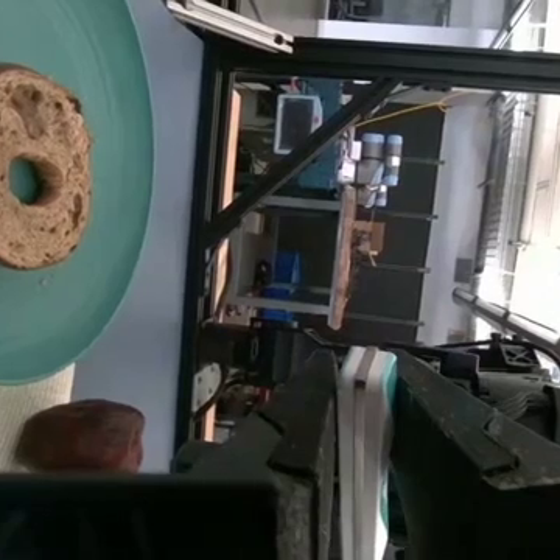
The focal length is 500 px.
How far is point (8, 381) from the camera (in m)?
0.246
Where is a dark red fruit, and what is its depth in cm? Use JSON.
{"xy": [80, 436], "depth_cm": 30.7}
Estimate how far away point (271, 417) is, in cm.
7.2
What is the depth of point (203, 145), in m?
0.605
